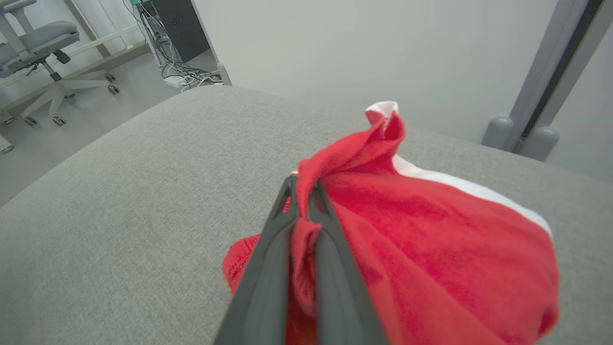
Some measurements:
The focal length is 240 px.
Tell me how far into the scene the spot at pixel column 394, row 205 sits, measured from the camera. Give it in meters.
0.135m
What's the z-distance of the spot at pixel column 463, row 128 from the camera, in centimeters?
49.8cm
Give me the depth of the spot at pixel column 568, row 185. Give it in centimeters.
20.5cm
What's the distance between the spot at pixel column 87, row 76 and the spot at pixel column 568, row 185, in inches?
101.1in
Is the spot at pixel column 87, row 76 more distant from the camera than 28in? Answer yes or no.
Yes
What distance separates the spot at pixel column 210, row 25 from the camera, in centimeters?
88.6cm
